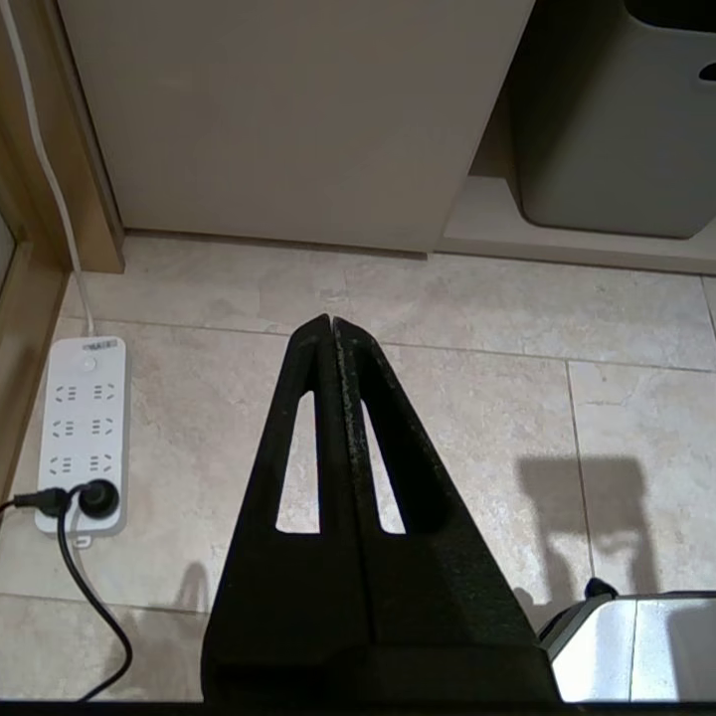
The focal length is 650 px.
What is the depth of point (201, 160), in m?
0.71
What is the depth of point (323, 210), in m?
0.77
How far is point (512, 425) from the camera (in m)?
0.75
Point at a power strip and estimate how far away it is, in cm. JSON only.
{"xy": [88, 371], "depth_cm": 73.2}
